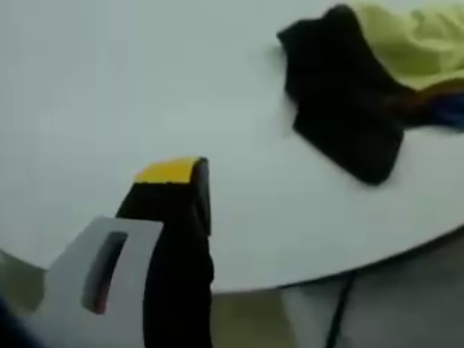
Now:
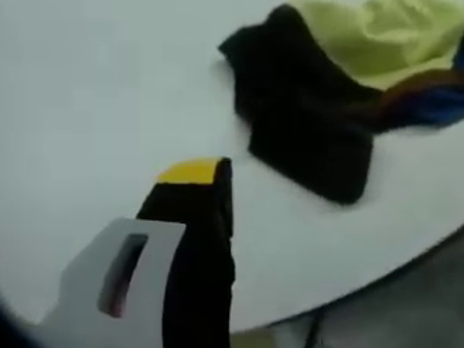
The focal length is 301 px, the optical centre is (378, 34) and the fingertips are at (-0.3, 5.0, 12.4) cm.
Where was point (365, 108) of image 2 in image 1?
[400, 104]
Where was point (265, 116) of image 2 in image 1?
[310, 100]
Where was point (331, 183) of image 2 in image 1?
[362, 165]
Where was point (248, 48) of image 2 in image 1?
[302, 39]
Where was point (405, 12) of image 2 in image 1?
[445, 25]
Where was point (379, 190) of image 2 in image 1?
[405, 177]
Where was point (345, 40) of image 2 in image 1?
[391, 42]
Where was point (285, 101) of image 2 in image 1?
[331, 89]
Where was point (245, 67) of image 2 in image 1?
[297, 56]
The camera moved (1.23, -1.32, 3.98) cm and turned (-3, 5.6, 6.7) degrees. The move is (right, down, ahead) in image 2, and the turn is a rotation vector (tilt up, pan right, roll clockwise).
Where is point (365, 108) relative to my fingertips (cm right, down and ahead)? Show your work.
Same point in image 1: (400, 104)
Lens distortion: small
With the camera's turn undone = (400, 104) rotated by (3, -5.6, -6.7) degrees = (378, 86)
Disparity in y = 86 - 108 = -22 px
Pixels from centre = 86 - 34 = 52 px
Depth = (focal length * move down - pixels from centre * move ahead) / disparity = (301 * (-1.32) - 52 * 3.98) / (-22) = (-397.32 - 206.96) / (-22) = -604.28 / (-22) = 27.5 cm
Right of the camera: about -1.1 cm
Down from the camera: about 6.9 cm
Offset = (right, down, depth) - fingertips = (-1.1, 6.9, 27.5) - (-0.3, 5.0, 12.4) = (-0.8, 1.9, 15.1) cm
Is that point where the fingertips would close? no
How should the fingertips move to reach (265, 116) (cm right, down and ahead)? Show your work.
Same point in image 1: (310, 100)
Lens distortion: too large to triangulate
Depth by eye: about 24.1 cm
Right of the camera: about -9.8 cm
Down from the camera: about 7.1 cm
Offset = (right, down, depth) - fingertips = (-9.8, 7.1, 24.1) - (-0.3, 5.0, 12.4) = (-9.5, 2.1, 11.7) cm
Is that point where the fingertips would close? no
